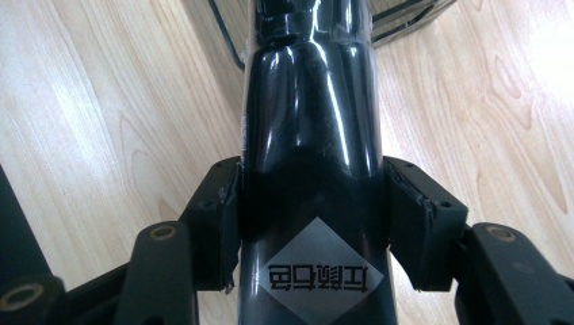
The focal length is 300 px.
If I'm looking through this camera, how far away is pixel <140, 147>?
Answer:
223 millimeters
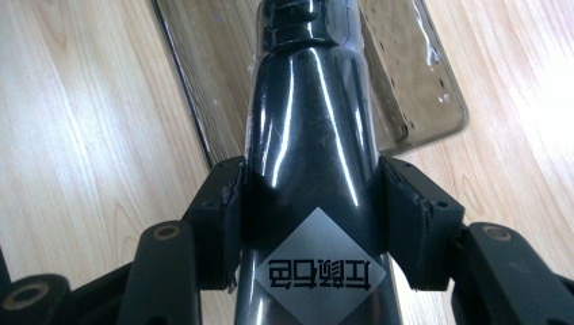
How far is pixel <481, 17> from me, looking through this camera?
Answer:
252 millimeters
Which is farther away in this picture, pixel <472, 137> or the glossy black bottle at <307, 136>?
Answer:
pixel <472, 137>
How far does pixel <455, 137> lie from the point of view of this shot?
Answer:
247 millimeters
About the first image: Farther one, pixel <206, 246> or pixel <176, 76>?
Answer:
pixel <176, 76>
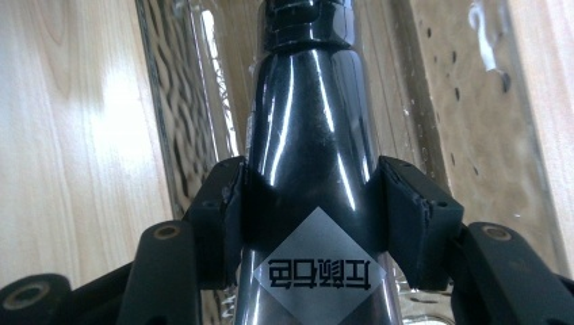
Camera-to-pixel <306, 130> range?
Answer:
83 millimeters
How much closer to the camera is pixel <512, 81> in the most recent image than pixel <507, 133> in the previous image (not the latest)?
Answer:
58 millimeters
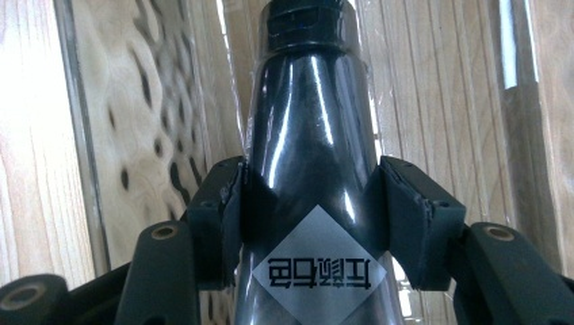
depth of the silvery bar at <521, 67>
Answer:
124 millimeters
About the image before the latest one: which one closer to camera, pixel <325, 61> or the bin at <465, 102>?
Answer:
pixel <325, 61>
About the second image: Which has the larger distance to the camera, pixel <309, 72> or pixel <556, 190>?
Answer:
pixel <556, 190>
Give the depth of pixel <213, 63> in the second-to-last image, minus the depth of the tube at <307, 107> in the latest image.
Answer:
119 millimeters
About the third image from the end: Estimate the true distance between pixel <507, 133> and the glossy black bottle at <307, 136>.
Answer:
245 millimeters
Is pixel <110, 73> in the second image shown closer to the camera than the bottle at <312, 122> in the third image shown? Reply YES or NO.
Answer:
NO
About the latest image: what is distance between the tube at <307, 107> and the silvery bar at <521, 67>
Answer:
106 millimeters
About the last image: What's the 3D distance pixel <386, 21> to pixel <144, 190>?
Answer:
138 millimeters
